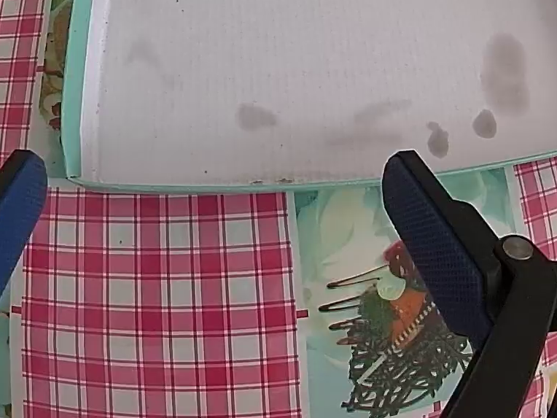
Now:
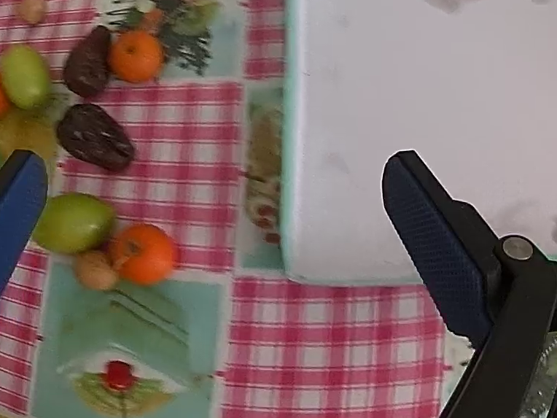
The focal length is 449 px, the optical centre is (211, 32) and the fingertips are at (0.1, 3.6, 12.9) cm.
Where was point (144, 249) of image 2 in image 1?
out of view
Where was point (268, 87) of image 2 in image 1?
out of view
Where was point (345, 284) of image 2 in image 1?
[152, 195]
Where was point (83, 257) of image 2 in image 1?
out of view
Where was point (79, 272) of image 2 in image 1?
out of view
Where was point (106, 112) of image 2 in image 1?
out of view
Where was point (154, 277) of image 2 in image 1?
out of view
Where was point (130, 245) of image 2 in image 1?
out of view
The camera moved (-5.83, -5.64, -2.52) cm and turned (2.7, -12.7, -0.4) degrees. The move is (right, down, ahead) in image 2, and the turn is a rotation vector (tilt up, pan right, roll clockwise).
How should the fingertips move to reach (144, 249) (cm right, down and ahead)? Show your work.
Match in image 1: out of view, so can't triangulate
Depth ≈ 22.3 cm
Right of the camera ≈ -3.7 cm
Down from the camera ≈ 11.9 cm
Offset = (right, down, depth) - fingertips = (-3.7, 11.9, 22.3) - (0.1, 3.6, 12.9) = (-3.8, 8.3, 9.4) cm
Would closing now pinch that exact spot? no
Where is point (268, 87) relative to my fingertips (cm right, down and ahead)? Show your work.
Match in image 1: out of view, so can't triangulate
Depth ≈ 28.8 cm
Right of the camera = (x - centre x) × depth / focal length = (268 - 211) × 28.8 / 449 = 3.7 cm
Down from the camera = (y - centre y) × depth / focal length = (87 - 32) × 28.8 / 449 = 3.5 cm
Offset = (right, down, depth) - fingertips = (3.7, 3.5, 28.8) - (0.1, 3.6, 12.9) = (3.6, -0.1, 15.9) cm
Would closing now pinch that exact spot? no
